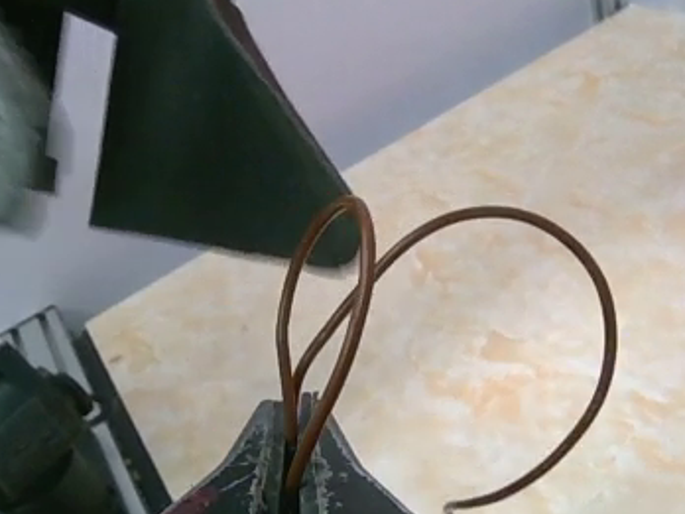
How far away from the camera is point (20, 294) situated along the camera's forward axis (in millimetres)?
748

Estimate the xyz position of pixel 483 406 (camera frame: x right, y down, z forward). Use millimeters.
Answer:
(90, 97, 496)

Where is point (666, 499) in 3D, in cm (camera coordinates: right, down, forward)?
(17.2, 12.9, 40.6)

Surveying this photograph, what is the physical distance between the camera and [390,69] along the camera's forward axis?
854 millimetres

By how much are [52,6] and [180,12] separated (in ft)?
0.099

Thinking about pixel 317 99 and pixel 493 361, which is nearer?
pixel 493 361

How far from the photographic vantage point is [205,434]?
1.816 ft

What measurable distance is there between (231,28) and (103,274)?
2.128 ft

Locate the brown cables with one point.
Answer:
[337,298]

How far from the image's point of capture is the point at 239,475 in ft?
0.332

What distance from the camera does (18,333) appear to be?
747 mm

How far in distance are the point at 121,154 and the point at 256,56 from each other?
41 mm

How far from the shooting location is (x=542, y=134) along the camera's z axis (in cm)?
74.2

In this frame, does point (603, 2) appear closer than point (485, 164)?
No

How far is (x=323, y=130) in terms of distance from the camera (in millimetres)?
842

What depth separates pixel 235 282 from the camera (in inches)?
27.59

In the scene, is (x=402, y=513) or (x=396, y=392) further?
(x=396, y=392)

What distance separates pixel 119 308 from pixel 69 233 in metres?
0.092
